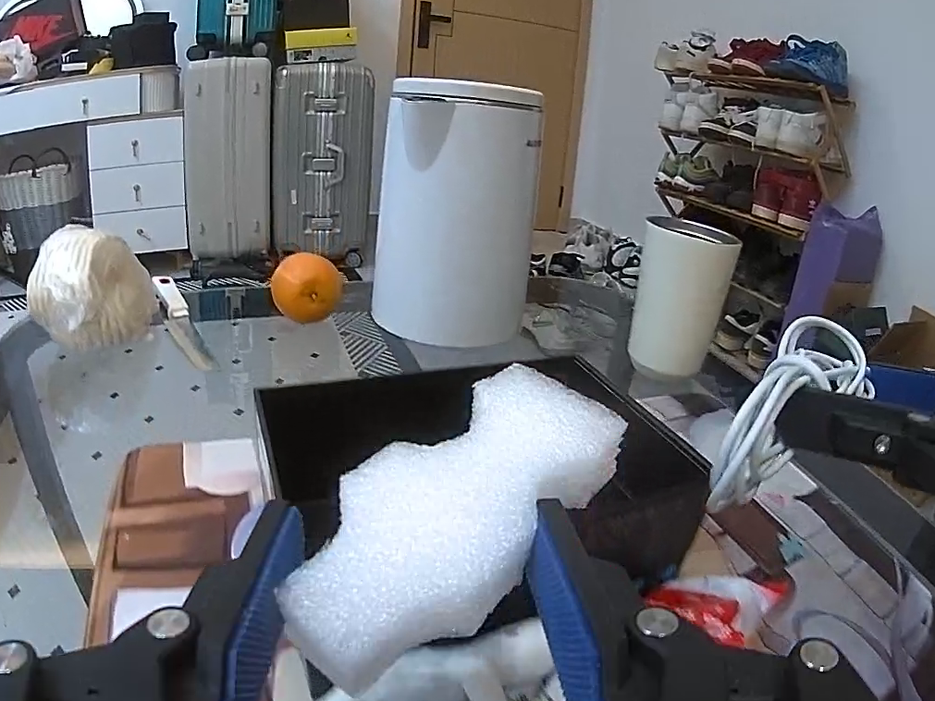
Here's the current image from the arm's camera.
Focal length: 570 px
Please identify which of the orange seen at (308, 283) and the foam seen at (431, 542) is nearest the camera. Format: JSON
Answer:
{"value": "foam"}
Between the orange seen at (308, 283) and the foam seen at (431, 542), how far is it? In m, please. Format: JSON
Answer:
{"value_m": 0.393}
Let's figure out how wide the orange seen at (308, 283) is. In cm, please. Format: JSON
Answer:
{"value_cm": 6.2}
